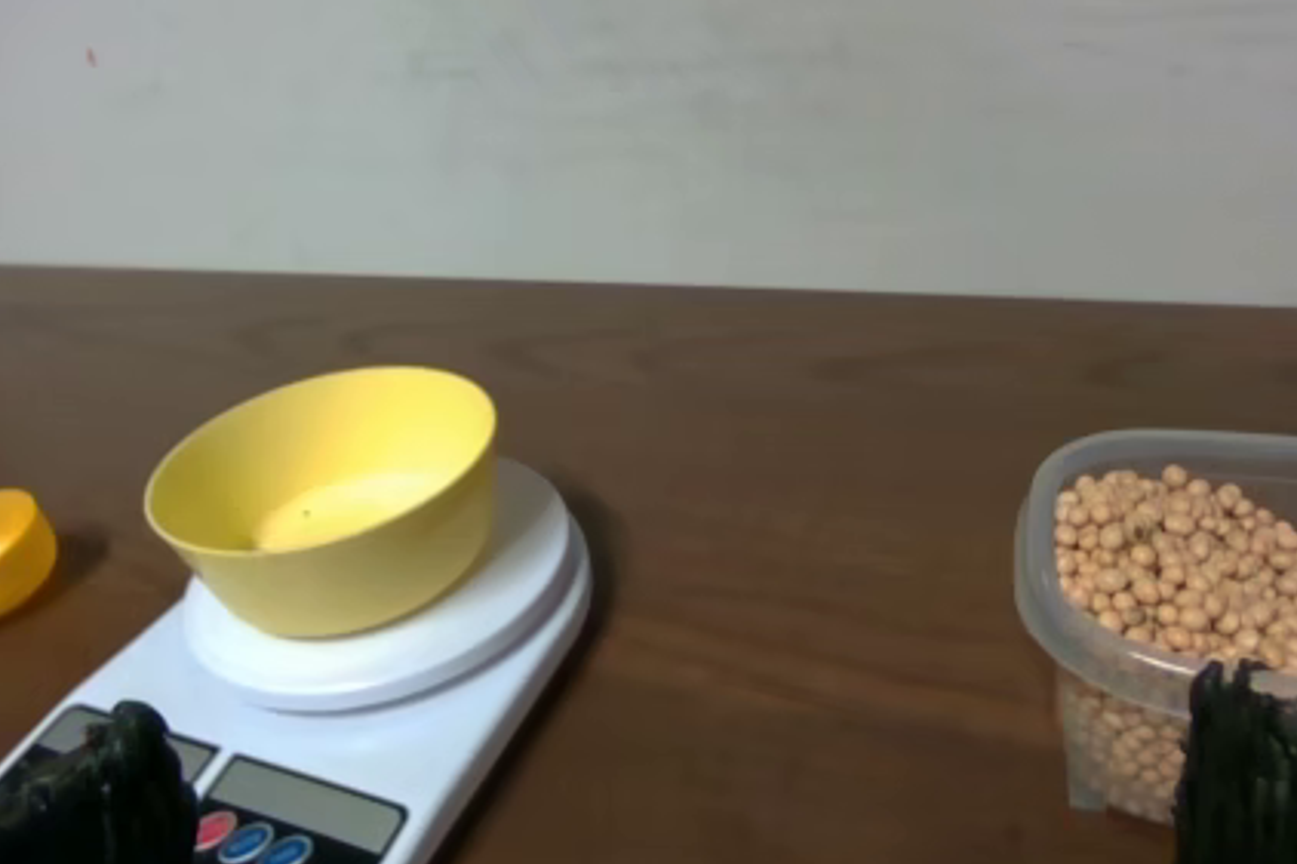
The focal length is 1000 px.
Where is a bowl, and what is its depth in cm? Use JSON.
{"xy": [318, 499], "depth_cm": 38.0}
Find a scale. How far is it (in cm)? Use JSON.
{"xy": [339, 736], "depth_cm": 30.8}
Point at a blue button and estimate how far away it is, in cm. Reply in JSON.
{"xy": [290, 850], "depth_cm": 27.5}
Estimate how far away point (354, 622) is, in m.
0.317
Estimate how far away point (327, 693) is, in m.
0.308
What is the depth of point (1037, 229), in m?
0.557
